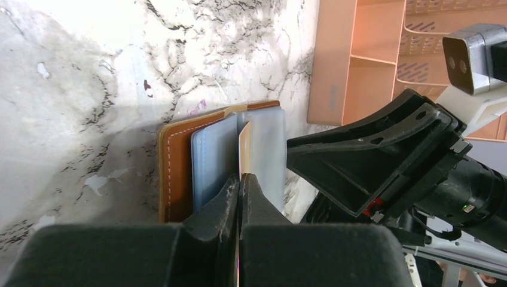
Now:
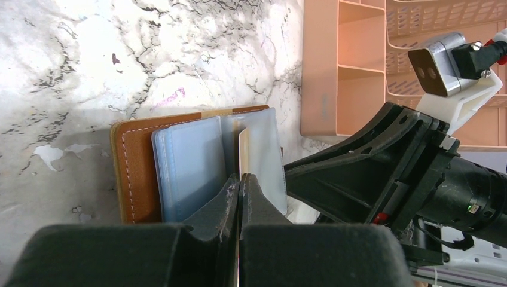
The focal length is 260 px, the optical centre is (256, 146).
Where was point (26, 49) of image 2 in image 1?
[74, 93]
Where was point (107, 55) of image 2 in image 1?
[140, 82]
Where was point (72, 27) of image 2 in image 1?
[110, 63]
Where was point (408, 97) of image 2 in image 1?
[415, 84]
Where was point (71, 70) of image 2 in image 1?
[110, 104]
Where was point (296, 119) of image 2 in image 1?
[304, 107]
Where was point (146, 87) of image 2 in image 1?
[173, 106]
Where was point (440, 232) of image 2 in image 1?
[426, 218]
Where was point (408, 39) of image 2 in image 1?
[425, 18]
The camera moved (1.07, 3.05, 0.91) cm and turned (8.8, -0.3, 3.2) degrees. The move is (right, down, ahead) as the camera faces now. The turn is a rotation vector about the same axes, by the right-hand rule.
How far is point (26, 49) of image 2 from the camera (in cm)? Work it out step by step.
Same point in image 1: (74, 93)
Lens distortion: small
Without the rotation = (74, 93) rotated by (-8.8, 0.3, -3.2) degrees = (77, 144)
Disparity in y = 144 - 49 = 95 px
Pixels from centre = 144 - 146 = -2 px
Depth = (focal length × move down - pixels from centre × move ahead) / disparity = (260 × 3.05 - (-2) × 0.91) / 95 = (793 - (-1.82)) / 95 = 794.82 / 95 = 8.4 cm
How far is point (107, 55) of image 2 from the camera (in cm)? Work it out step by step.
Same point in image 1: (140, 82)
Lens distortion: small
Without the rotation = (140, 82) rotated by (-8.8, 0.3, -3.2) degrees = (142, 130)
Disparity in y = 130 - 55 = 75 px
Pixels from centre = 130 - 146 = -16 px
Depth = (focal length × move down - pixels from centre × move ahead) / disparity = (260 × 3.05 - (-16) × 0.91) / 75 = (793 - (-14.56)) / 75 = 807.56 / 75 = 10.8 cm
